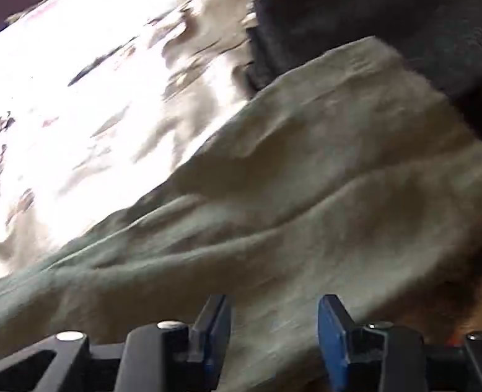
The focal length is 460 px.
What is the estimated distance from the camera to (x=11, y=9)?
187.0 centimetres

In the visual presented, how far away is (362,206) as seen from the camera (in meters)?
0.192

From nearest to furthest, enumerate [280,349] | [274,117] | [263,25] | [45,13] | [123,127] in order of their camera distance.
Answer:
[280,349]
[274,117]
[263,25]
[123,127]
[45,13]

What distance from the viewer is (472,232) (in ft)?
0.559

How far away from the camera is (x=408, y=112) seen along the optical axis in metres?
0.196

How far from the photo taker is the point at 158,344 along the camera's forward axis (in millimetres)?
89

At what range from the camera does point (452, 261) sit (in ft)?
0.557

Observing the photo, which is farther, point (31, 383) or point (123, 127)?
point (123, 127)

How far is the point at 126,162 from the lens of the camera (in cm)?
33.9

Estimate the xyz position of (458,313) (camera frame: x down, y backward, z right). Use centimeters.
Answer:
(4.8, -16.8, 8.8)

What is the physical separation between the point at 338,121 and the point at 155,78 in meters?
0.251

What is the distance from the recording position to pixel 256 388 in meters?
0.157

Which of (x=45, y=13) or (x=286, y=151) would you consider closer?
(x=286, y=151)

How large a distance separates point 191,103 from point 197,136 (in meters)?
0.047

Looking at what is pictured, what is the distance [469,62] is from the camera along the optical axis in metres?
0.206

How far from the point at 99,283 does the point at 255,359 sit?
0.091 metres

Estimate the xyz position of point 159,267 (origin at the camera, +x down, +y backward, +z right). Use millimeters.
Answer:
(34, -216, -39)

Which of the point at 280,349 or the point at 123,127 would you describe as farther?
the point at 123,127

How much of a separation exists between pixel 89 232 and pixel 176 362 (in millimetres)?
187

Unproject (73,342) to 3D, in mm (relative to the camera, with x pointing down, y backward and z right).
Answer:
(29, -85, -34)

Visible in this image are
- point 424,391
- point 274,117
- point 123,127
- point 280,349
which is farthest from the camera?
point 123,127

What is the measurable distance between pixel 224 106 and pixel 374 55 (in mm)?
141

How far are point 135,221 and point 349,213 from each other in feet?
0.393
